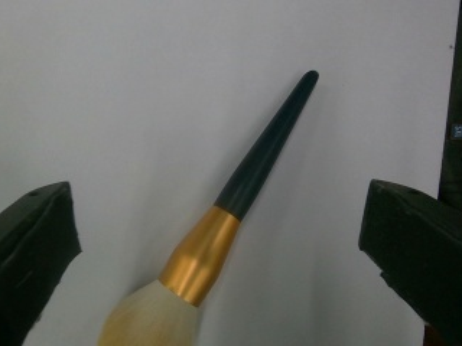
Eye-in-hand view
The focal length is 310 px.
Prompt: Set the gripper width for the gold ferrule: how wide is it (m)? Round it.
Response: 0.02m

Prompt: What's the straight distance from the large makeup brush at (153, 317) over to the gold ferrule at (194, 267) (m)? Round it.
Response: 0.03m

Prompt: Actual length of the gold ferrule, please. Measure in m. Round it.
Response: 0.04m

